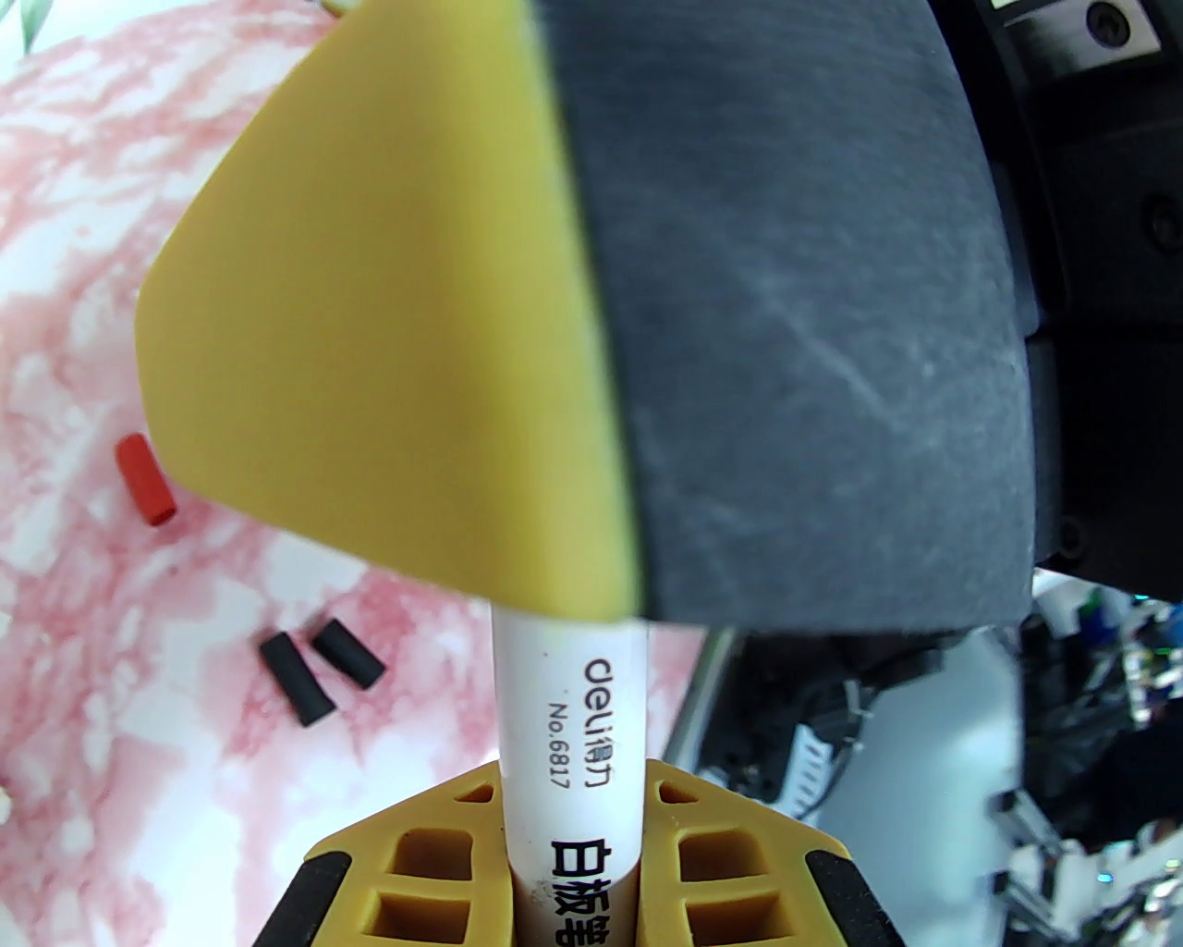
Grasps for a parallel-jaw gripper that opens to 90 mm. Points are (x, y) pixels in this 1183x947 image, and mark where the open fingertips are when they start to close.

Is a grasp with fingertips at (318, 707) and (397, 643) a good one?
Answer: No

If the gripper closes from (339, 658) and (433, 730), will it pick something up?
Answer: No

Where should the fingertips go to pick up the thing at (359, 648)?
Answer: [[296, 599], [396, 713]]

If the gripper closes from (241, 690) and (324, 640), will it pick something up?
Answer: No

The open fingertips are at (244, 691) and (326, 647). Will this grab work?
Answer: No

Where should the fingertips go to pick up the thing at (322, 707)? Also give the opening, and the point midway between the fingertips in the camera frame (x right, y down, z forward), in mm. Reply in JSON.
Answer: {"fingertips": [[222, 617], [366, 743]], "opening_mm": 77, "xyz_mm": [-111, 81, 219]}

